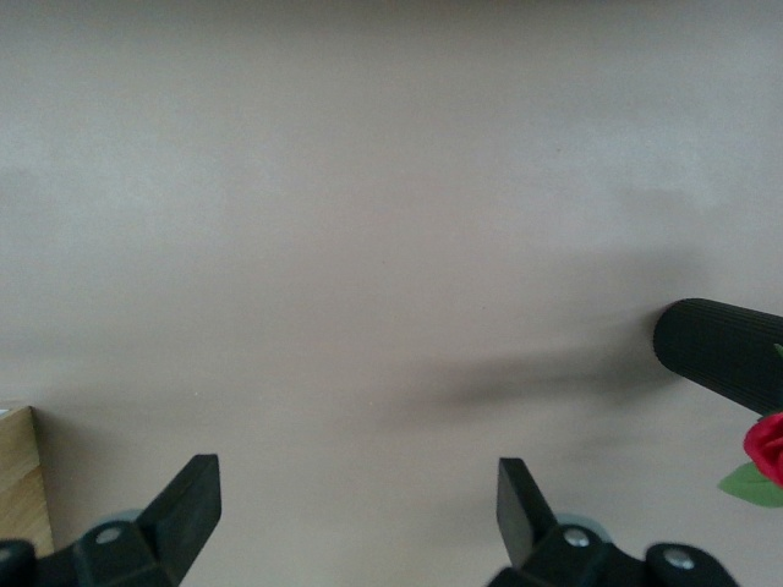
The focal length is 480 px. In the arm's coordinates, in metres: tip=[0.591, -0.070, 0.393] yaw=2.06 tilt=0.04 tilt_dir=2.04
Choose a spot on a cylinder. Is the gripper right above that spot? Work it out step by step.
Cylinder: at (722, 354)
Spot straight below the gripper: (370, 307)
Gap right in the image ≈ 0.346 m
Gap up in the image ≈ -0.036 m
Image right, in the arm's axes = (cos(yaw), sin(yaw)) = (cos(2.06), sin(2.06)) = (-0.470, 0.883)
Image up, in the arm's axes = (-sin(yaw), cos(yaw)) = (-0.883, -0.470)
Move = gap right · image right + gap up · image up = 0.346 · (-0.470, 0.883) + (-0.036) · (-0.883, -0.470) = (-0.131, 0.322) m
Goal = tip + move = (0.591, -0.070) + (-0.131, 0.322) = (0.460, 0.252) m
Length of the move = √((-0.131)² + 0.322²) = 0.348 m
Lined up (within 0.02 m)? 0.348 ≥ 0.02, so no
